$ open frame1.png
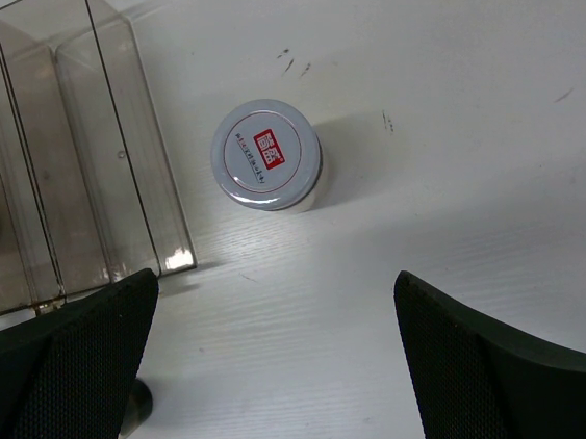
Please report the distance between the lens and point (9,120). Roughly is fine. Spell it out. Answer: thirty-seven centimetres
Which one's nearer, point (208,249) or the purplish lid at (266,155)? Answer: the purplish lid at (266,155)
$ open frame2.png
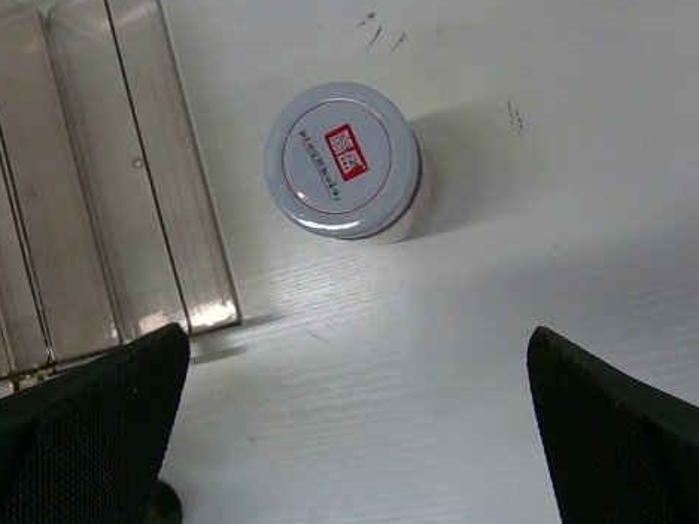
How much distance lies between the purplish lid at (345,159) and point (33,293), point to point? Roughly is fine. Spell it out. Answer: twenty-five centimetres
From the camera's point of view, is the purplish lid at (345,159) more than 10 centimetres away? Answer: yep
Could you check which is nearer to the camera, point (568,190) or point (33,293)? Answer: point (568,190)
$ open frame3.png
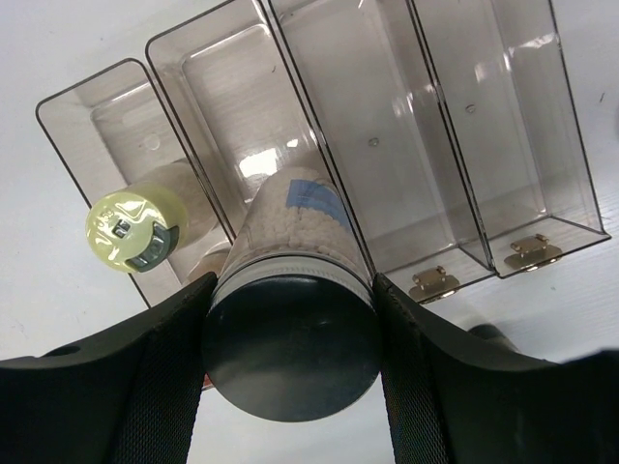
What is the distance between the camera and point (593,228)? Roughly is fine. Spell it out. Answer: thirty-two centimetres
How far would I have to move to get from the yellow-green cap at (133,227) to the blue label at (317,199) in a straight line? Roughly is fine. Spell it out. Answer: eleven centimetres
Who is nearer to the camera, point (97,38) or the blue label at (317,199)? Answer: the blue label at (317,199)
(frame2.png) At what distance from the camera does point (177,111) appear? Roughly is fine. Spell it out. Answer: thirty-five centimetres
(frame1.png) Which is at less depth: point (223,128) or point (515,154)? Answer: point (223,128)
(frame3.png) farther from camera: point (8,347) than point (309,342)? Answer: yep
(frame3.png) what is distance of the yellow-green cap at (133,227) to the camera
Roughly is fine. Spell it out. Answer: twenty-one centimetres
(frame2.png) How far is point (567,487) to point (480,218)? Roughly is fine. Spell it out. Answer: twenty-one centimetres
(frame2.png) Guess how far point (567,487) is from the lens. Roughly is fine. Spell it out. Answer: eleven centimetres
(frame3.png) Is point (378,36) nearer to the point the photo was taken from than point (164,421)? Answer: nope
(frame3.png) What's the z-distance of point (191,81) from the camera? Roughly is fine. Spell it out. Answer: twenty-nine centimetres
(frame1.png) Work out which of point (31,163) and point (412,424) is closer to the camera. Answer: point (412,424)
